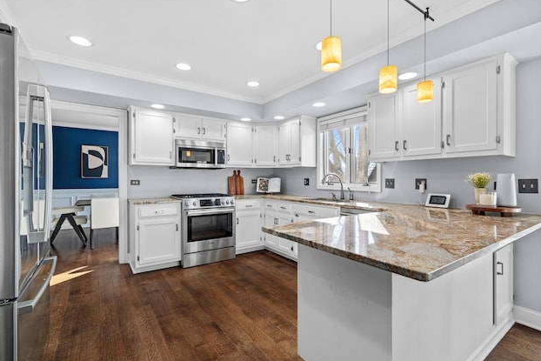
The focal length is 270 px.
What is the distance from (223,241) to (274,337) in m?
2.07

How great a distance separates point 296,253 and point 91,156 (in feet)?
18.1

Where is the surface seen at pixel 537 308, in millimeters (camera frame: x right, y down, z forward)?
(2163, 1038, 2195)

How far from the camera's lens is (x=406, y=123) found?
2.73 m

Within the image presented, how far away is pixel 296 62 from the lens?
10.1 feet

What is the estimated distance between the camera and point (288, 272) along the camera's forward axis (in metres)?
3.48

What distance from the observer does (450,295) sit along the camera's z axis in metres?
1.43

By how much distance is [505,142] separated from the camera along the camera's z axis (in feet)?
7.01

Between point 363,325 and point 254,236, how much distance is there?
317 centimetres

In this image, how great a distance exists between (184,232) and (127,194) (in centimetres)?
106

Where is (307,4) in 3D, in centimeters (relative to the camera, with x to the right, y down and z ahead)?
(28, -134, 208)

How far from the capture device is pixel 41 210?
1.44 metres

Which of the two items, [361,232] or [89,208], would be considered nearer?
[361,232]

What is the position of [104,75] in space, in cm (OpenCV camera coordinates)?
(-193, -123, 319)

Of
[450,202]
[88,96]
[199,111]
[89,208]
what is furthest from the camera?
[89,208]

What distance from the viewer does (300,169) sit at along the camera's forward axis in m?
4.72

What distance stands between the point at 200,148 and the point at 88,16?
213 centimetres

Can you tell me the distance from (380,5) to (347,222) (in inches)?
65.5

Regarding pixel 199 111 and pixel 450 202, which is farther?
pixel 199 111

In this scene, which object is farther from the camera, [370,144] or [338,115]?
[338,115]

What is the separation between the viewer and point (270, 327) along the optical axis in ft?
7.30

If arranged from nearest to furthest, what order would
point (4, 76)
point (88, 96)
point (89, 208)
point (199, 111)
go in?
1. point (4, 76)
2. point (88, 96)
3. point (199, 111)
4. point (89, 208)

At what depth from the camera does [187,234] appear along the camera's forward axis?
3721 millimetres
